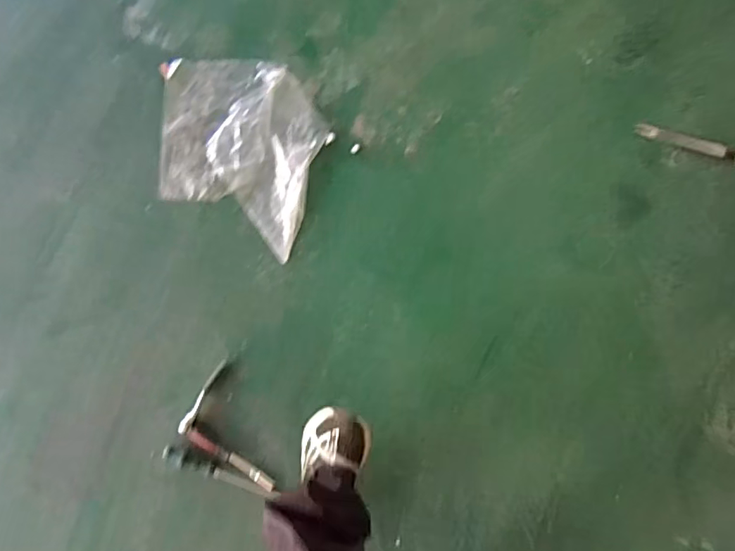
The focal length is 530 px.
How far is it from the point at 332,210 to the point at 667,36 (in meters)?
0.786

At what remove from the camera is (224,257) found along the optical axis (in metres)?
1.048

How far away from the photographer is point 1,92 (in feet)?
3.462

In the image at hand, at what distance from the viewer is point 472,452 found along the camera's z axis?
1.052 metres

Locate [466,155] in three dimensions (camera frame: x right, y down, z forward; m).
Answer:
(0.196, -0.246, 1.113)

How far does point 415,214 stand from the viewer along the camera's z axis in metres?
1.090

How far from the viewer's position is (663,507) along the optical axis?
3.515 feet

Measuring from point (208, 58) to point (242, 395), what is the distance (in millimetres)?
707

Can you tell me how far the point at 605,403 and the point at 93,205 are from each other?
108.6 centimetres

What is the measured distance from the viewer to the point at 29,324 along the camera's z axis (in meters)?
1.005

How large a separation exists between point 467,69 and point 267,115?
432 mm

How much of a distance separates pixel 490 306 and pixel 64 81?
3.288ft

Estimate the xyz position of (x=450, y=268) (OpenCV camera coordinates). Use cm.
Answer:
(15.8, -1.5, 107.9)

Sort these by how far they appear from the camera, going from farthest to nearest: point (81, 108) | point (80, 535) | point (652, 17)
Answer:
point (652, 17) → point (81, 108) → point (80, 535)

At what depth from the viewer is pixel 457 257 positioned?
108.2cm

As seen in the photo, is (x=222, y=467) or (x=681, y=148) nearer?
(x=222, y=467)

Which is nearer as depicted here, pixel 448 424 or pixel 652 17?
pixel 448 424

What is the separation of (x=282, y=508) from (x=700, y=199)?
38.92 inches

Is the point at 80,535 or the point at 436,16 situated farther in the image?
the point at 436,16

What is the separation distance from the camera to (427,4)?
1.154 metres

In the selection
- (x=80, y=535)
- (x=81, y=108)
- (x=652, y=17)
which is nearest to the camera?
(x=80, y=535)

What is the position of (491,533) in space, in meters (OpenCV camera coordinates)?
(0.224, 0.478, 1.027)

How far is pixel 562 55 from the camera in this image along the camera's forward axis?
1158 millimetres
